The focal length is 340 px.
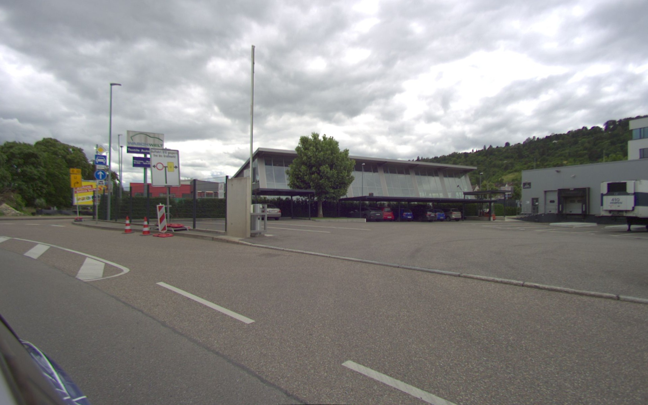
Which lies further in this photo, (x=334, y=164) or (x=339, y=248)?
(x=334, y=164)

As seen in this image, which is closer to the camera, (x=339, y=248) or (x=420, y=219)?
(x=339, y=248)

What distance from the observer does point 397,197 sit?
34.5 metres

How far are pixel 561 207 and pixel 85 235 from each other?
50.7 meters

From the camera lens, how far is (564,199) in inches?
1725

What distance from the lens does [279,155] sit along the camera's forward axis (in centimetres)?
5181

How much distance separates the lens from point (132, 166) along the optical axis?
40184 mm

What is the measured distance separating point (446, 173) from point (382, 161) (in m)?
17.4

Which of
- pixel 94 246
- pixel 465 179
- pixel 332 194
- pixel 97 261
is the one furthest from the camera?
pixel 465 179

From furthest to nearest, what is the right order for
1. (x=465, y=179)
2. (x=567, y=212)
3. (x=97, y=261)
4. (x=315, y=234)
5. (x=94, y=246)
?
(x=465, y=179)
(x=567, y=212)
(x=315, y=234)
(x=94, y=246)
(x=97, y=261)

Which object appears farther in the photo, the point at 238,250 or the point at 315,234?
the point at 315,234

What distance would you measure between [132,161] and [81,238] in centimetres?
2956

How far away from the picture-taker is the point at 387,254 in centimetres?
876

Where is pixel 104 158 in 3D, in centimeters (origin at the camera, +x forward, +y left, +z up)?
(2023, 1287, 250)

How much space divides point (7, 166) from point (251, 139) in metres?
92.8

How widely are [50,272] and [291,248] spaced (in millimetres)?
5731

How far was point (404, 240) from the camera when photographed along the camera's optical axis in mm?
12007

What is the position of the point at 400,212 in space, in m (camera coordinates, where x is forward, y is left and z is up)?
(36.58, -8.84, -1.13)

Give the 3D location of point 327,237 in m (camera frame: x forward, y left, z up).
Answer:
(12.58, -0.32, -1.33)

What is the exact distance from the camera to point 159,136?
137 feet

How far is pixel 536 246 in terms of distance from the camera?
34.8 feet

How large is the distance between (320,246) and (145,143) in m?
38.4

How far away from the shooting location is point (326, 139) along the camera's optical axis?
119 feet
